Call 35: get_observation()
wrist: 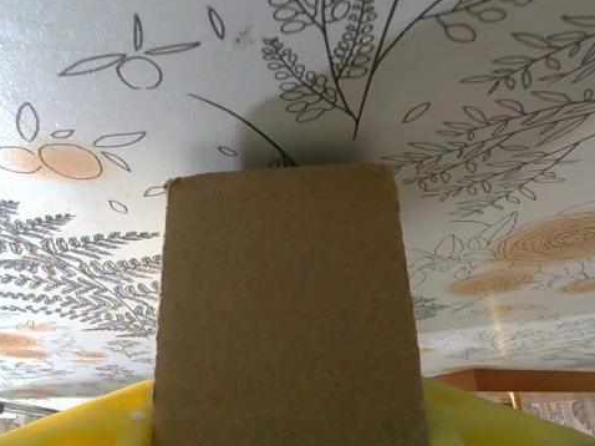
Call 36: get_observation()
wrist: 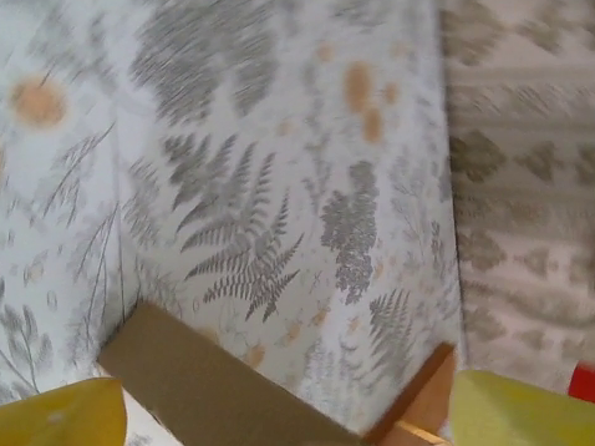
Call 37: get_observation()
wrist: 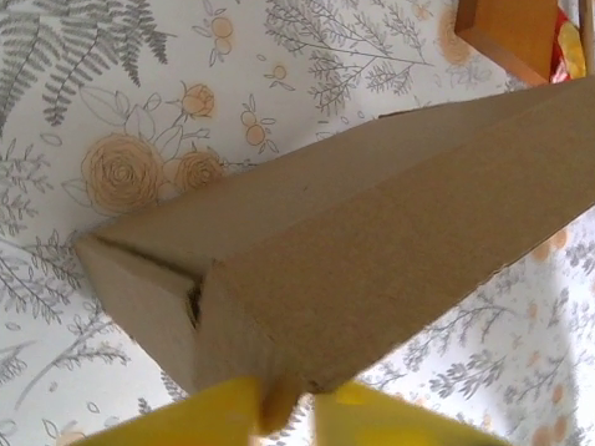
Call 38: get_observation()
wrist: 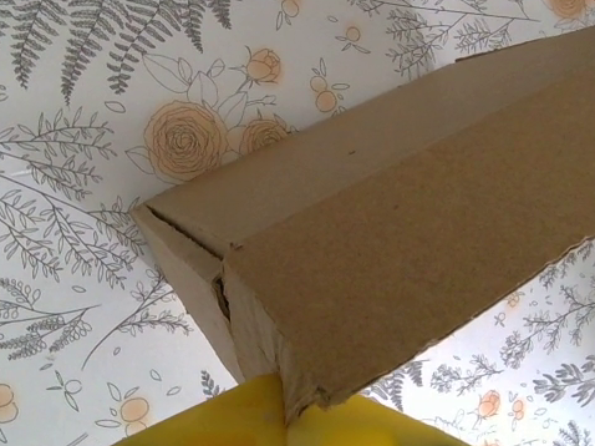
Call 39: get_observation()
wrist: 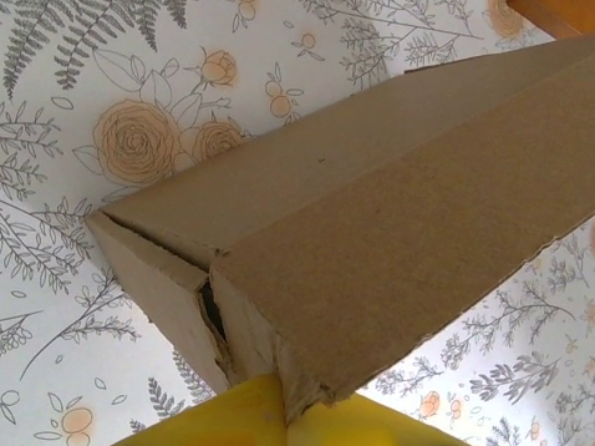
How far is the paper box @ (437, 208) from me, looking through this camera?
Looks like 97 mm.
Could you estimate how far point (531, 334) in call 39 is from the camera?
About 387 mm.
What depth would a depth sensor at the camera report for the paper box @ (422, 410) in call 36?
599 mm.
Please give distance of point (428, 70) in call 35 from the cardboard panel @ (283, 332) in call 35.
I'd say 45 mm.
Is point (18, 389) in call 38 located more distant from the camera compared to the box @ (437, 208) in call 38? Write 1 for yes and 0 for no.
1
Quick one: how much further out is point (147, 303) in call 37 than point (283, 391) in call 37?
Estimated 56 mm.
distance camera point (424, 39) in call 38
291 mm from the camera.
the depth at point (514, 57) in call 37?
I'd say 415 mm.
